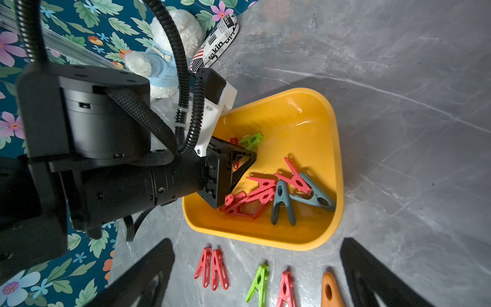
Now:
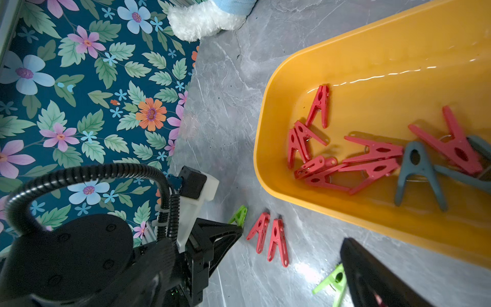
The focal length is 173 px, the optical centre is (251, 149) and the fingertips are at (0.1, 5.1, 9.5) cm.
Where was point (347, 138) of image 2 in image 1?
[247, 177]
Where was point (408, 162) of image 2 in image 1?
[277, 195]
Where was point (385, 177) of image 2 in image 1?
[269, 201]
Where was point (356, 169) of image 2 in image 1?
[254, 199]
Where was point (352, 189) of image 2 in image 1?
[253, 214]
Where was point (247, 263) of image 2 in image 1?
[198, 302]
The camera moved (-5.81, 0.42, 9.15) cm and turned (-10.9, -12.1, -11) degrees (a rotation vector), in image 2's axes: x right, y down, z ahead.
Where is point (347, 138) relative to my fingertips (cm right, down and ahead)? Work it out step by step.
Same point in image 1: (247, 177)
Lens distortion: small
With the camera's turn undone = (247, 177) rotated by (10.9, 12.1, 11) degrees = (281, 146)
Shift in x = 281 − 347 = -66 px
Pixels from centre = 281 − 251 = 30 px
Depth = (focal length × move right − pixels from centre × move ahead) / shift = (173 × (-5.81) − 30 × 9.15) / (-66) = (-1005.13 − 274.5) / (-66) = -1279.63 / (-66) = 19.4 cm
Right of the camera = (x − centre x) × depth / focal length = (347 − 251) × 19.4 / 173 = 10.8 cm
Down from the camera = (y − centre y) × depth / focal length = (138 − 149) × 19.4 / 173 = -1.2 cm
Offset = (right, down, depth) − fingertips = (10.8, -1.2, 19.4) − (0.1, 5.1, 9.5) = (10.7, -6.3, 9.9) cm
Is that point where the fingertips would close? no
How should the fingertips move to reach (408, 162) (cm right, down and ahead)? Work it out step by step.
Same point in image 1: (277, 195)
Lens distortion: small
With the camera's turn undone = (277, 195) rotated by (10.9, 12.1, 11) degrees = (308, 170)
Shift in x = 308 − 408 = -100 px
Pixels from centre = 308 − 251 = 57 px
Depth = (focal length × move right − pixels from centre × move ahead) / shift = (173 × (-5.81) − 57 × 9.15) / (-100) = (-1005.13 − 521.55) / (-100) = -1526.68 / (-100) = 15.3 cm
Right of the camera = (x − centre x) × depth / focal length = (408 − 251) × 15.3 / 173 = 13.9 cm
Down from the camera = (y − centre y) × depth / focal length = (162 − 149) × 15.3 / 173 = 1.1 cm
Offset = (right, down, depth) − fingertips = (13.9, 1.1, 15.3) − (0.1, 5.1, 9.5) = (13.8, -4.0, 5.8) cm
Is that point where the fingertips would close? no
